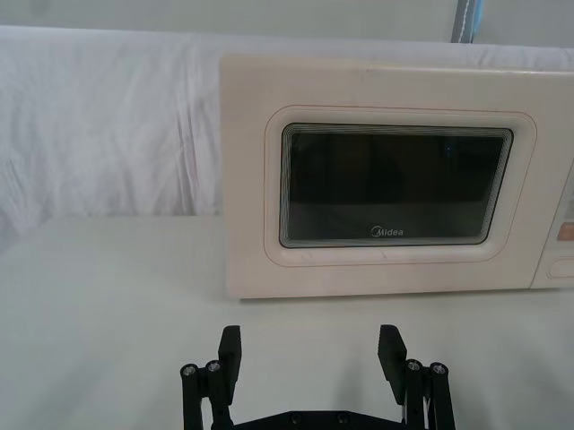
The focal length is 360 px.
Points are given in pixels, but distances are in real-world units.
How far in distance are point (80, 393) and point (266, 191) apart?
0.23 metres

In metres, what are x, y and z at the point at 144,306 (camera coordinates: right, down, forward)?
(-0.163, 0.102, 0.398)

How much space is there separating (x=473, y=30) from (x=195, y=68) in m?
0.69

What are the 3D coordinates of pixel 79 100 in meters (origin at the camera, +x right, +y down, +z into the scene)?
(-0.362, -0.199, 0.607)

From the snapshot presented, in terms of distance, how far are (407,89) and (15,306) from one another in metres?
0.47

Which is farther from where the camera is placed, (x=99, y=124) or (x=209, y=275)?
(x=99, y=124)

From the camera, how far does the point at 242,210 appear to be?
13.21 inches

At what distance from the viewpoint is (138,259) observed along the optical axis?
490mm

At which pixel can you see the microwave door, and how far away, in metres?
(395, 90), 0.310 metres

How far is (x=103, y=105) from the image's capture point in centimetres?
61.3

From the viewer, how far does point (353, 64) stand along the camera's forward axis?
0.982 feet

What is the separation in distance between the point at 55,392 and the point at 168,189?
0.43 m

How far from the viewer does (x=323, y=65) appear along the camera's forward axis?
29.7 cm

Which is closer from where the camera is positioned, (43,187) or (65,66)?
(65,66)

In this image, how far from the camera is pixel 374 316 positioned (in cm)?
38.1

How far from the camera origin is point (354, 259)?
373 millimetres

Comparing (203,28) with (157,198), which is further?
(203,28)

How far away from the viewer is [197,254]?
0.51 m
